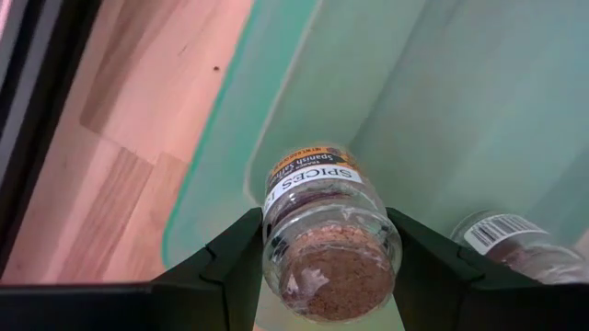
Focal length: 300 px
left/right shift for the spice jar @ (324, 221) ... 3 mm left
